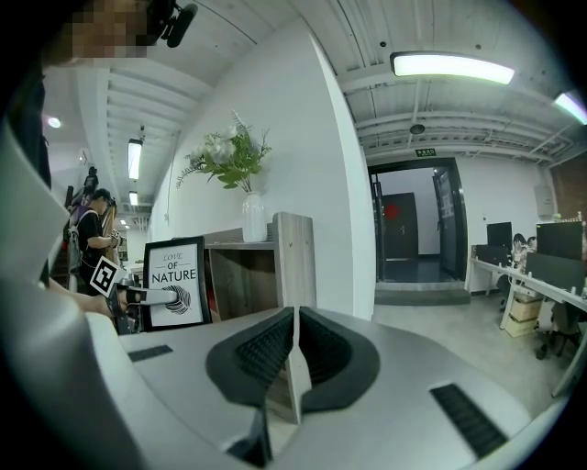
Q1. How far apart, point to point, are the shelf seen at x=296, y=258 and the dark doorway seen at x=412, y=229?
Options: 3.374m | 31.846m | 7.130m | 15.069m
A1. 3.374m

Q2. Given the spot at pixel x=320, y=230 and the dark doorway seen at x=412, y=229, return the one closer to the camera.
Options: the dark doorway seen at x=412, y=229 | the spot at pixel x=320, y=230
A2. the spot at pixel x=320, y=230

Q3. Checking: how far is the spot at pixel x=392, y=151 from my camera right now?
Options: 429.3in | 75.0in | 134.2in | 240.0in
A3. 75.0in

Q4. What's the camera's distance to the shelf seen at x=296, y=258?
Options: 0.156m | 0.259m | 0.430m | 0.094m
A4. 0.259m

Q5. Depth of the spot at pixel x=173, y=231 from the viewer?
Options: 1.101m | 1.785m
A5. 1.101m

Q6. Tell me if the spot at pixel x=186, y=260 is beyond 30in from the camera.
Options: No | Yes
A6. No

